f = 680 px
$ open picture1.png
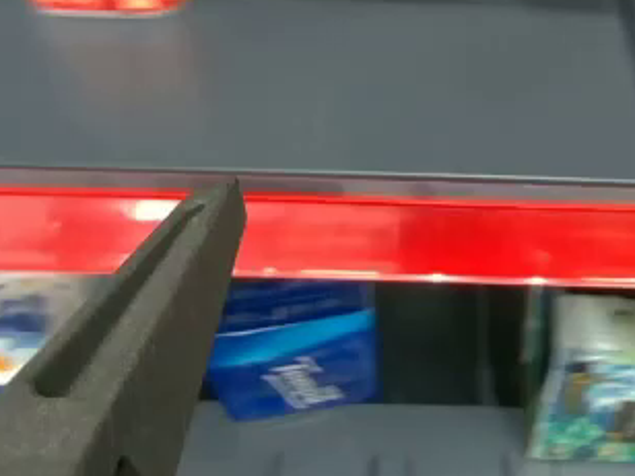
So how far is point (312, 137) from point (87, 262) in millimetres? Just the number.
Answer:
110
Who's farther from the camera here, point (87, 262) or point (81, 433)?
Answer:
point (87, 262)
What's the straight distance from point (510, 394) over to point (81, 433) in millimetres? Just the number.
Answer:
586
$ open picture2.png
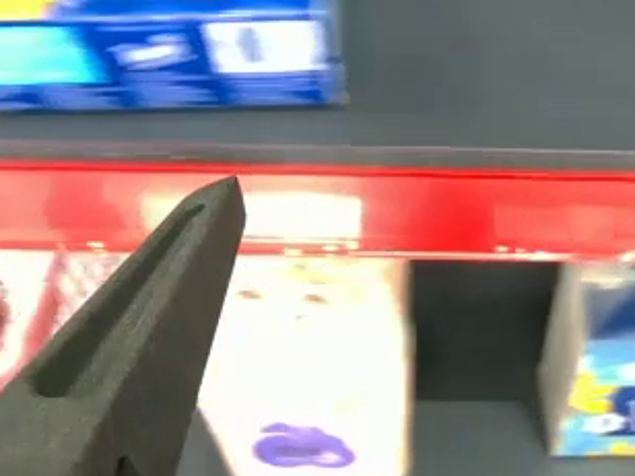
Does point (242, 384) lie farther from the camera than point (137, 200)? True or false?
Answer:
true
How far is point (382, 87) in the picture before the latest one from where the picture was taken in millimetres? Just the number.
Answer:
306
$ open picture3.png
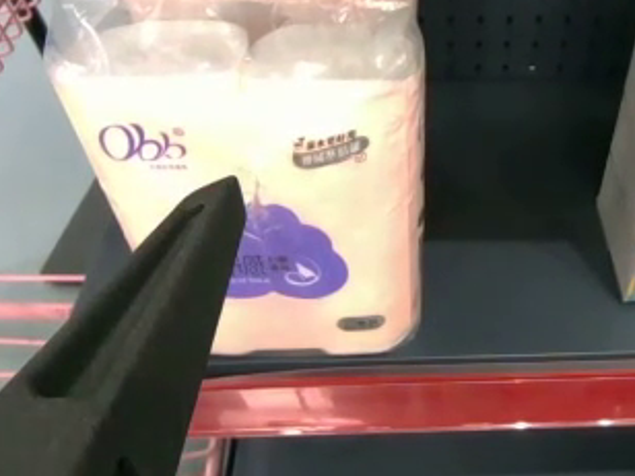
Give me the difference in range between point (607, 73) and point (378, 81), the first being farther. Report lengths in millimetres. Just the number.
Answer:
253
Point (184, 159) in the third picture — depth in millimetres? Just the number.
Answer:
308
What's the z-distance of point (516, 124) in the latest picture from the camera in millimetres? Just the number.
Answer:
509
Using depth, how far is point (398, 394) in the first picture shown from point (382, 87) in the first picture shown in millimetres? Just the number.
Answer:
390
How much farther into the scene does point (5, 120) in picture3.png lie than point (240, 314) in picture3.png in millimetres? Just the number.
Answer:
1034
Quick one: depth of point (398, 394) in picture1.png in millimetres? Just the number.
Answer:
629
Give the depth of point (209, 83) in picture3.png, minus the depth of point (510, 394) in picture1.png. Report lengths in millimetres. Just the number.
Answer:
-328
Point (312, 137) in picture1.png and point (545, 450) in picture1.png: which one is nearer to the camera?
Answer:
point (312, 137) in picture1.png
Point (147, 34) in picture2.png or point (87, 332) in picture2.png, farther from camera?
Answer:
point (147, 34) in picture2.png
